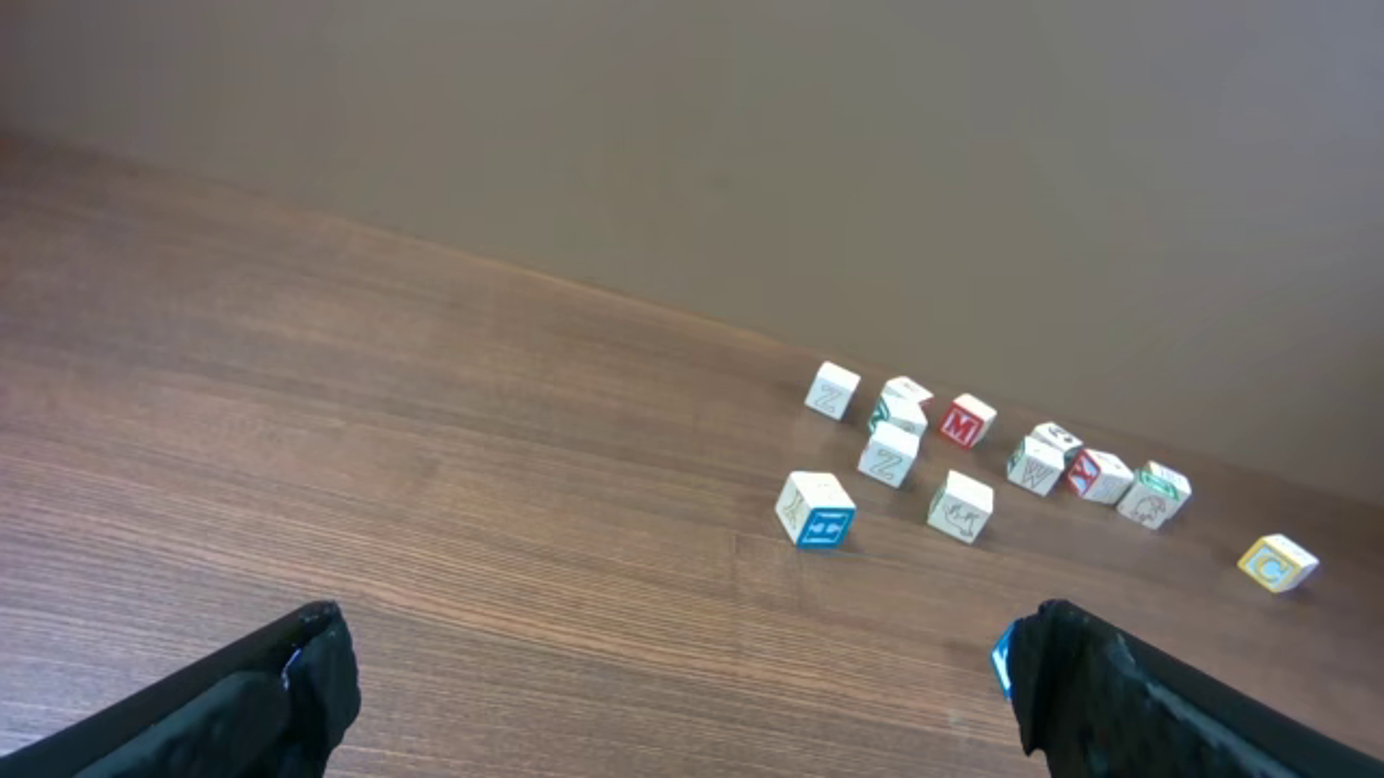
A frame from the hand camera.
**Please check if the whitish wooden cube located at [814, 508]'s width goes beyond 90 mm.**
no

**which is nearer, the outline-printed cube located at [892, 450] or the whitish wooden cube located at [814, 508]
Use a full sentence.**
Out of the outline-printed cube located at [892, 450] and the whitish wooden cube located at [814, 508], closest to the camera is the whitish wooden cube.

